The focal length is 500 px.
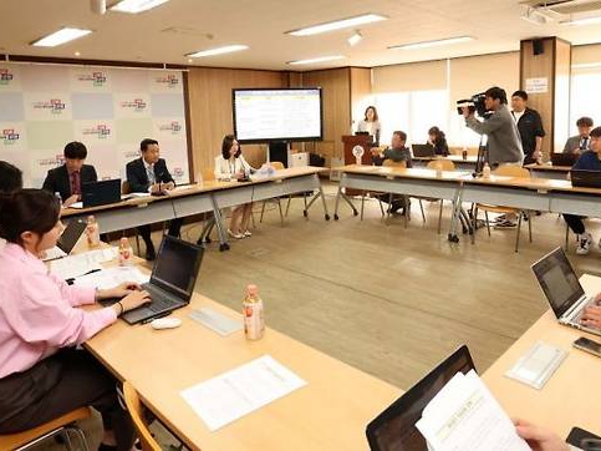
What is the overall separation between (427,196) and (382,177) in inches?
30.2

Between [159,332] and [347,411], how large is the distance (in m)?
0.94

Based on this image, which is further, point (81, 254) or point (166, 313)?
point (81, 254)

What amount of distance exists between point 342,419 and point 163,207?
4296 mm

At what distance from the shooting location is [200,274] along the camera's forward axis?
5.05m

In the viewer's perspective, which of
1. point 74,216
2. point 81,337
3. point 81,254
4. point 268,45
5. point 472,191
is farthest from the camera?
point 268,45

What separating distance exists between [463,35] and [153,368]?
20.1 ft

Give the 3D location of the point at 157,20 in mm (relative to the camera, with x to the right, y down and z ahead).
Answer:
(-1417, -2044, 5092)

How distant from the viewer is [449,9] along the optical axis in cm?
476

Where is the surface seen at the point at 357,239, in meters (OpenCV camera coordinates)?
(0.71, 0.18, 6.04)

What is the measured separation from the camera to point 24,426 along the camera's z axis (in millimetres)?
1860

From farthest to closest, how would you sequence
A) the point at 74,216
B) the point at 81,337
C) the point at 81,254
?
1. the point at 74,216
2. the point at 81,254
3. the point at 81,337

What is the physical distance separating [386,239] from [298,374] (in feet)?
14.6

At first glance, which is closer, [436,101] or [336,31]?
[336,31]

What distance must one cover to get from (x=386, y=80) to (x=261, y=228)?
17.3 feet

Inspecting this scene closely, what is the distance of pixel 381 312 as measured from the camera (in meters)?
3.92

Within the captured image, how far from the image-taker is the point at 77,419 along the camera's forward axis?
6.41 ft

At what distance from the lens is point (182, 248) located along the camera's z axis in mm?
2380

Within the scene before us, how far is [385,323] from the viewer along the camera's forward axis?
3.70 metres

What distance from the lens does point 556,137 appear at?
25.7 ft

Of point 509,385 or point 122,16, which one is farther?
point 122,16

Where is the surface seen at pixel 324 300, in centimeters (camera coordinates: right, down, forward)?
(21, 64, 421)

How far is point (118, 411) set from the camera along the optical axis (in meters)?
2.07
